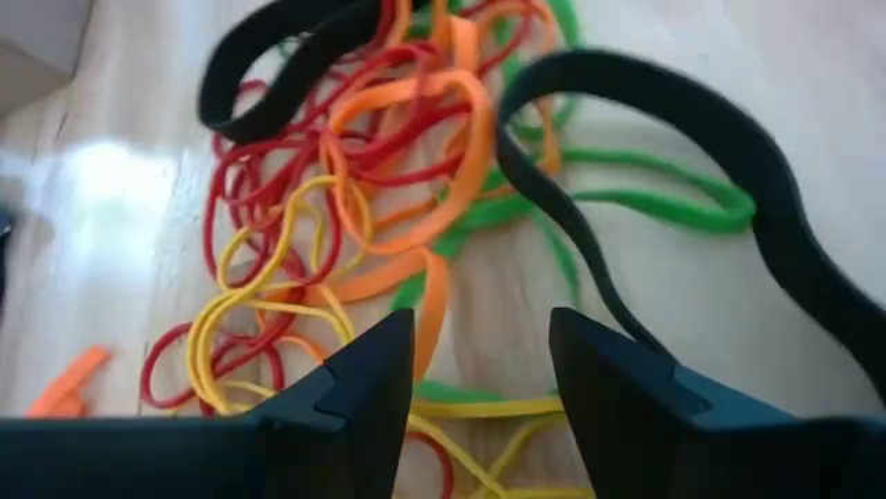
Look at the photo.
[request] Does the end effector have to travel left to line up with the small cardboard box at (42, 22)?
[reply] Yes.
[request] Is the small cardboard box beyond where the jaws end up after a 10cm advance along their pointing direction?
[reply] Yes.
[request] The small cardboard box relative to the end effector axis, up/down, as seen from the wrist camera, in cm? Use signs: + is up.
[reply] 9.2
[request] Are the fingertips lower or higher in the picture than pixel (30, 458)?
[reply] Higher.
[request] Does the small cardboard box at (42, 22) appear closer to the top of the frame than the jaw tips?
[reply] Yes.
